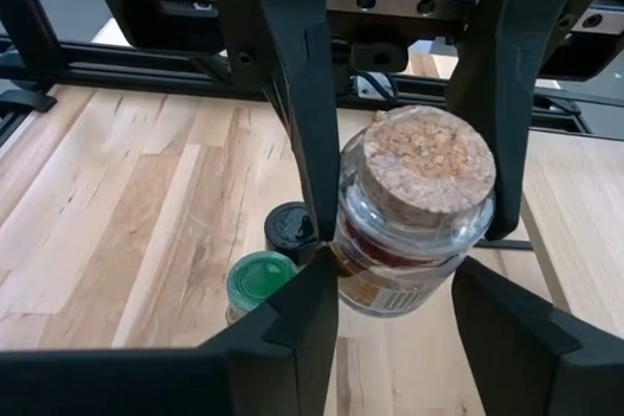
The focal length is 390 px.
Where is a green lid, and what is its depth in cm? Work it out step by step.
Pixel: (263, 269)
Opposite edges: (228, 299), (283, 255)
Apparent size = sqrt((283 - 228)^2 + (299 - 255)^2) = 70 px
Actual size: about 4.2 cm
Depth = focal length * actual size / apparent size = 390 * 4.2 / 70 = 23.4 cm
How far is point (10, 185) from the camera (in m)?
0.38
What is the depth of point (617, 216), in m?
0.27
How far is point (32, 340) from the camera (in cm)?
29.4
